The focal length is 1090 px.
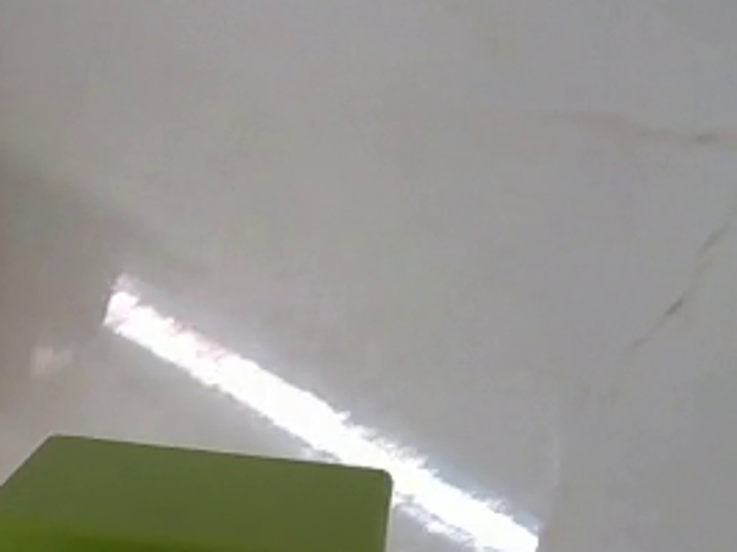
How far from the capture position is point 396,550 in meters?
0.260

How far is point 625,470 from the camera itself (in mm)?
248

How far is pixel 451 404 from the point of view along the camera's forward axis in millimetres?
249

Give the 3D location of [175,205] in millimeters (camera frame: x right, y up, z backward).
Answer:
(-44, 16, -245)

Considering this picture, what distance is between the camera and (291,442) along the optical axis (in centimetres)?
25.7

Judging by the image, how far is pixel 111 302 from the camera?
25.3 centimetres

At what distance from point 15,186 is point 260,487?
7.13 inches

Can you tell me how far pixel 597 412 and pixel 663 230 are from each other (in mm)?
41

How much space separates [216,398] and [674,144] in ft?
0.370

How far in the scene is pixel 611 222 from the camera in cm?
23.4

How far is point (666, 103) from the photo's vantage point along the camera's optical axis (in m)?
0.227

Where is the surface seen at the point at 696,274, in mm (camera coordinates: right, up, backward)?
(65, 0, -235)

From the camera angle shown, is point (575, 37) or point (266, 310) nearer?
point (575, 37)

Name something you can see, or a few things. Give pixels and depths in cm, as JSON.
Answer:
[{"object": "brick", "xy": [178, 547], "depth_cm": 7.7}]

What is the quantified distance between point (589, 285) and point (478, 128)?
0.040 m

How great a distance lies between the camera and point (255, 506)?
0.084 meters
